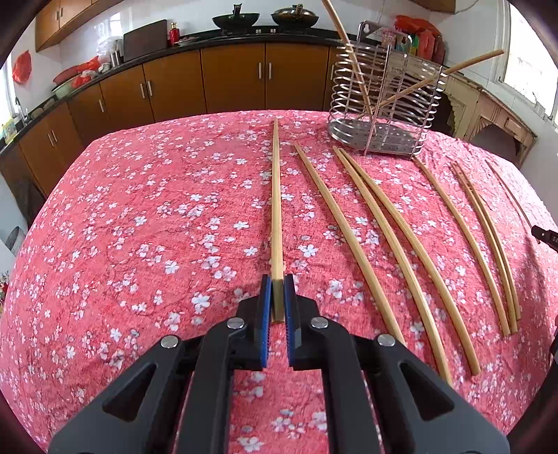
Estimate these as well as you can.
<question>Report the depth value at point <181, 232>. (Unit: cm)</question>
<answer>It's 15.1 cm away.</answer>
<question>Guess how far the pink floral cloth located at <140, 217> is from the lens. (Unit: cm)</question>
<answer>Its depth is about 15.9 cm.</answer>
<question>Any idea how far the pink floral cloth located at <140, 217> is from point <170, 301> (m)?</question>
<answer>It comes to 0.087 m.</answer>
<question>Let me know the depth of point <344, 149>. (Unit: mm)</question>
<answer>235 mm or so.</answer>
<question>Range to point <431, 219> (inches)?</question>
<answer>It's 6.6 in away.</answer>
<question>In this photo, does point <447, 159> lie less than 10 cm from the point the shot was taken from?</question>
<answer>no</answer>
